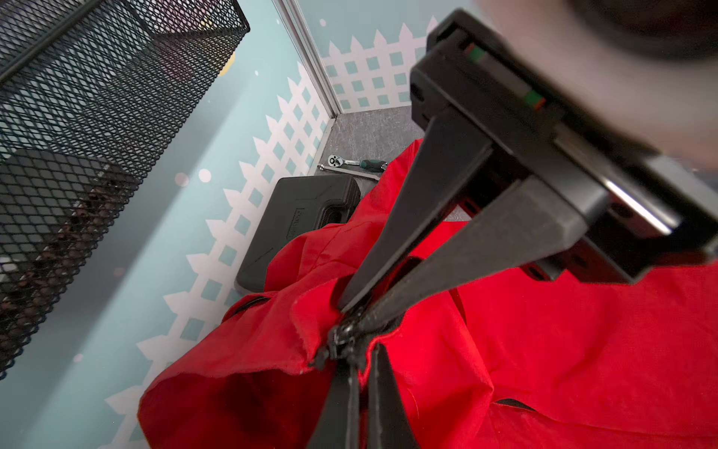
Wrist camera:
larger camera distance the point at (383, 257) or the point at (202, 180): The point at (202, 180).
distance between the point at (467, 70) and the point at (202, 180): 45.6 centimetres.
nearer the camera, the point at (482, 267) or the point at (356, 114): The point at (482, 267).
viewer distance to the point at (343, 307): 9.6 centimetres.
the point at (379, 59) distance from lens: 61.5 centimetres.
